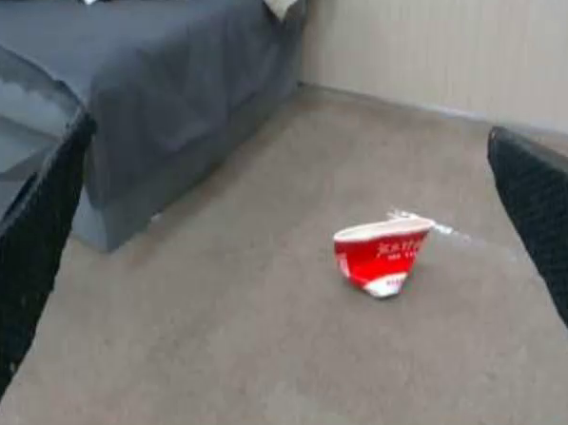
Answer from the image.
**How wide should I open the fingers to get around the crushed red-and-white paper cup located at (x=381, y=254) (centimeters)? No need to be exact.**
Somewhere near 11 centimeters.

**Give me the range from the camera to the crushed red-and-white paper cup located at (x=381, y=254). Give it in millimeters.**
720 millimeters, roughly.

